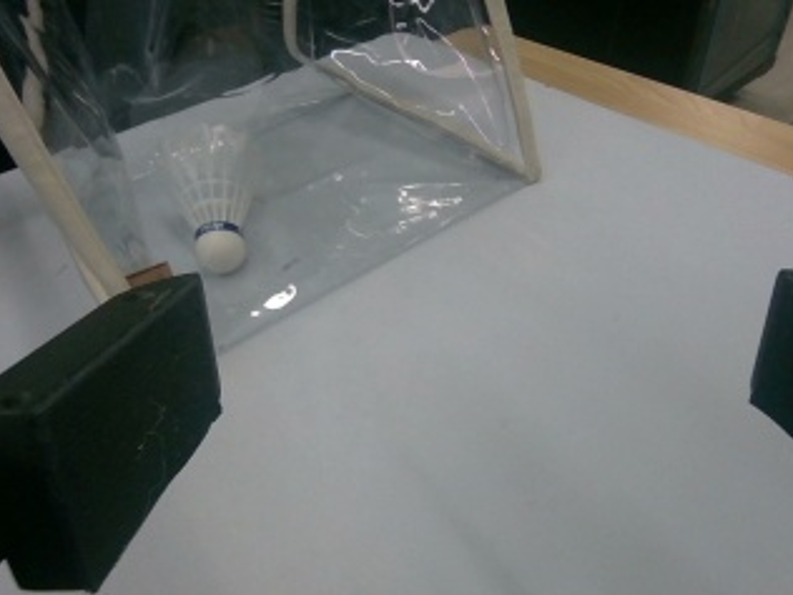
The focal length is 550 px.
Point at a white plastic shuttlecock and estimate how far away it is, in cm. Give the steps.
Location: (209, 164)
Edges: (180, 204), (249, 194)
Apparent span = √((249 − 180)² + (204 − 194)²) = 70 px
True span ≈ 3.9 cm
Distance from the camera = focal length × true span ÷ apparent span = 550 × 3.9 ÷ 70 = 30.6 cm
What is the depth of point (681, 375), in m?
0.237
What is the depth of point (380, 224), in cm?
32.6
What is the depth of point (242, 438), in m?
0.232
